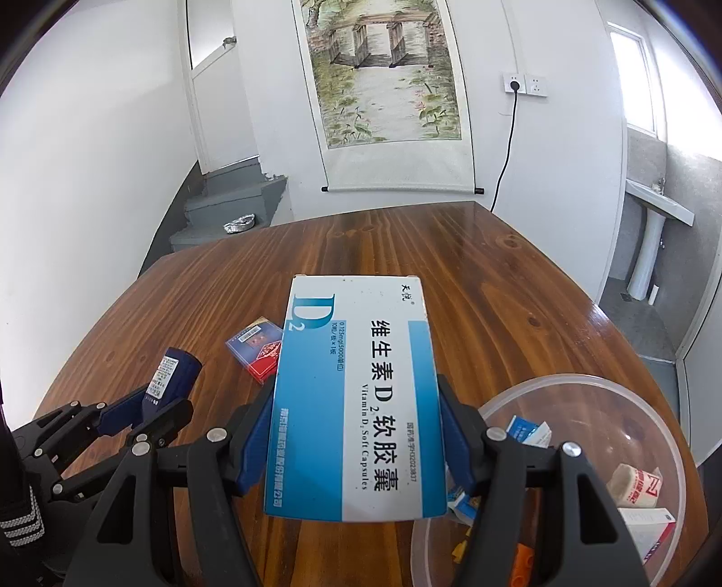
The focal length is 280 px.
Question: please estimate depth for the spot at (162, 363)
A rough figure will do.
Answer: From the viewpoint of this photo, the spot at (162, 363) is 6 inches away.

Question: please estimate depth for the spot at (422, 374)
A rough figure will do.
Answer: From the viewpoint of this photo, the spot at (422, 374) is 4 inches away.

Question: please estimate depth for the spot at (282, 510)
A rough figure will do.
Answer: From the viewpoint of this photo, the spot at (282, 510) is 3 inches away.

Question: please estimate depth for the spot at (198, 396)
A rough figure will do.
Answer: From the viewpoint of this photo, the spot at (198, 396) is 10 inches away.

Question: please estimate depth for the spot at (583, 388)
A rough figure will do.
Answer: From the viewpoint of this photo, the spot at (583, 388) is 6 inches away.

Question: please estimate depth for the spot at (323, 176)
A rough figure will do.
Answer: From the viewpoint of this photo, the spot at (323, 176) is 51 inches away.

